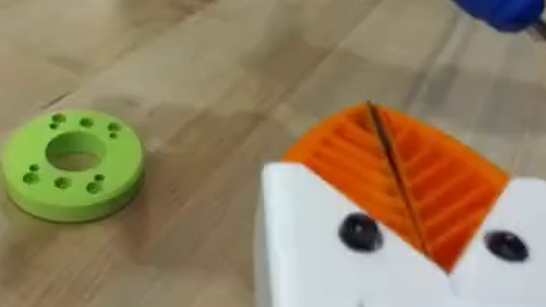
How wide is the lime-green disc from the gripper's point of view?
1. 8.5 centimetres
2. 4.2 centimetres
1.
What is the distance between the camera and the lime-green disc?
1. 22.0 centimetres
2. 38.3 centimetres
2.
